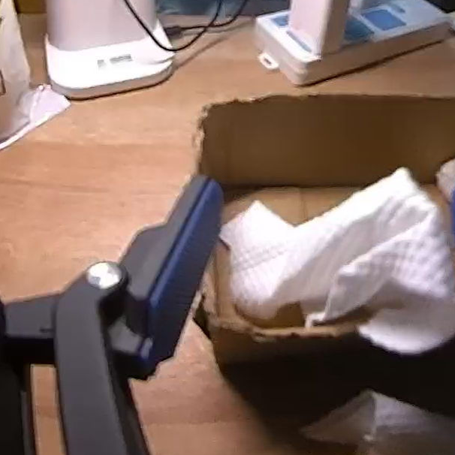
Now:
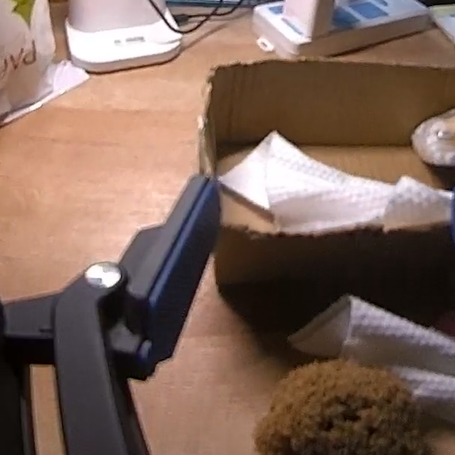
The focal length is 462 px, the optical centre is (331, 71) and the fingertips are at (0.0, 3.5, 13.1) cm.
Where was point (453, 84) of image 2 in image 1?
out of view
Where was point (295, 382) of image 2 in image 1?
out of view
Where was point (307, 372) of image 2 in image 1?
out of view
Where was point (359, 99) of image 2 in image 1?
[377, 135]
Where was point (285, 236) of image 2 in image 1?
[297, 338]
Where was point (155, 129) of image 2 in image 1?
[145, 168]
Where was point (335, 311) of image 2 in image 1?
[356, 406]
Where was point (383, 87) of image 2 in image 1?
[404, 121]
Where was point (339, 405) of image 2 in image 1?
out of view
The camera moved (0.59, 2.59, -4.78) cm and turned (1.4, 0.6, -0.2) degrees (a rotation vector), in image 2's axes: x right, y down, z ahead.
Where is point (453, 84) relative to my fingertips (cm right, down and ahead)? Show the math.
Match in image 1: out of view, so can't triangulate
Depth by eye ≈ 33.1 cm
Right of the camera ≈ 8.9 cm
Down from the camera ≈ 0.9 cm
Offset = (right, down, depth) - fingertips = (8.9, 0.9, 33.1) - (0.0, 3.5, 13.1) = (8.9, -2.6, 20.0) cm
Between the fingers? no
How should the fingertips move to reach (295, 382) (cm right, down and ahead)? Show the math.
Match in image 1: out of view, so can't triangulate
Depth by eye ≈ 16.4 cm
Right of the camera ≈ -1.5 cm
Down from the camera ≈ 13.3 cm
Offset = (right, down, depth) - fingertips = (-1.5, 13.3, 16.4) - (0.0, 3.5, 13.1) = (-1.5, 9.8, 3.3) cm
Between the fingers? no
